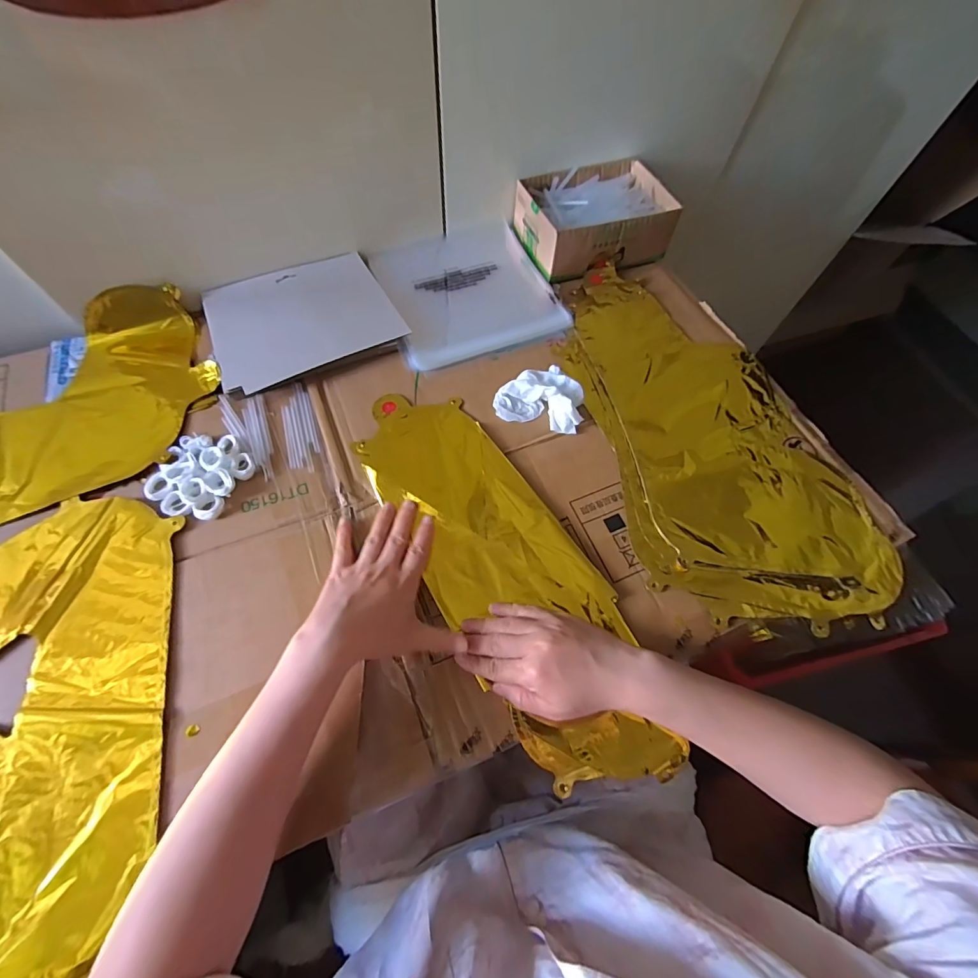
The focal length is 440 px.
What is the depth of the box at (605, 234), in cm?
60.5
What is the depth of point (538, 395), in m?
0.475
